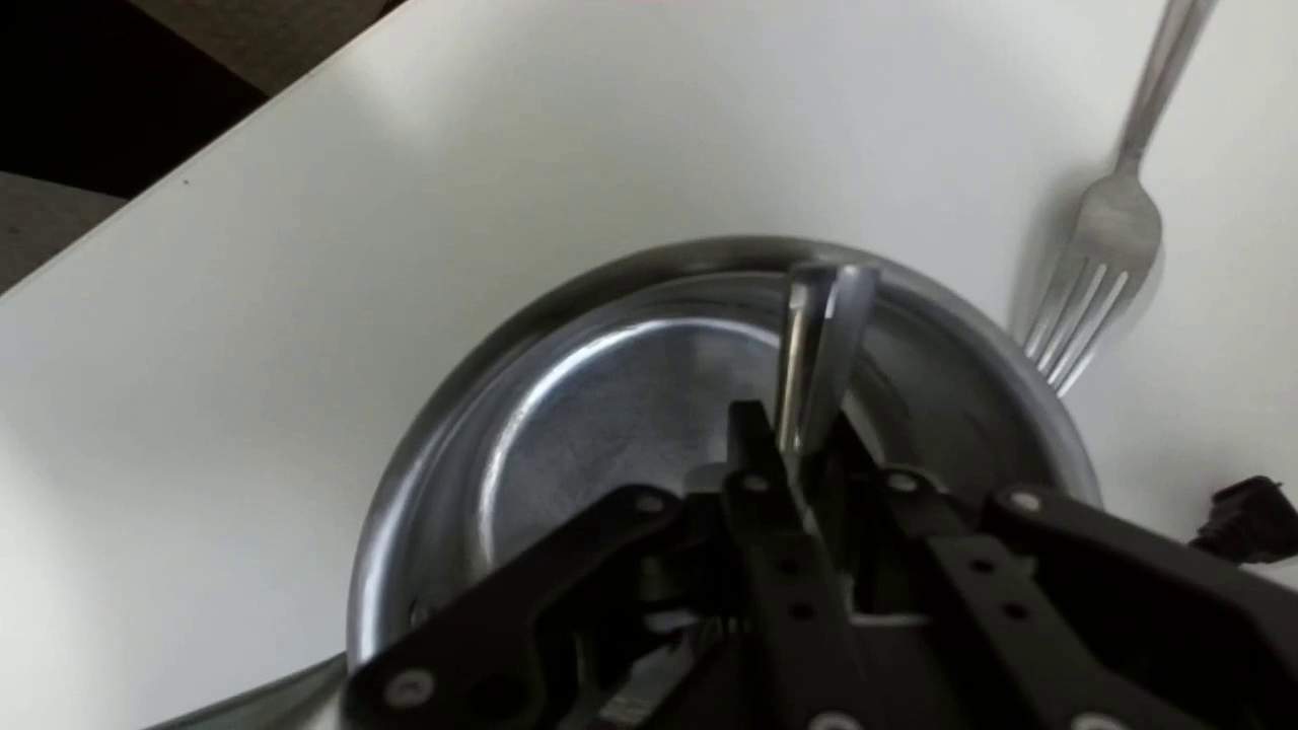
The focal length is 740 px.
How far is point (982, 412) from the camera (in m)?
0.174
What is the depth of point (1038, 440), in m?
0.164
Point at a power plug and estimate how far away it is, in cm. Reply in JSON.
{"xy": [1253, 519], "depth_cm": 23.7}
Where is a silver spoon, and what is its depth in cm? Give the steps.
Position in the image: (823, 340)
Edge pixels: (780, 363), (850, 376)
Apparent size = sqrt((850 - 780)**2 + (376 - 363)**2) = 71 px
Physical size ~ 1.4 cm
Distance = focal length * physical size / apparent size = 740 * 1.4 / 71 = 14.6 cm
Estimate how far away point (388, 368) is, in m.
0.219
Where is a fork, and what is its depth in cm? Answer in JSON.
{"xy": [1114, 223], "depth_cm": 22.7}
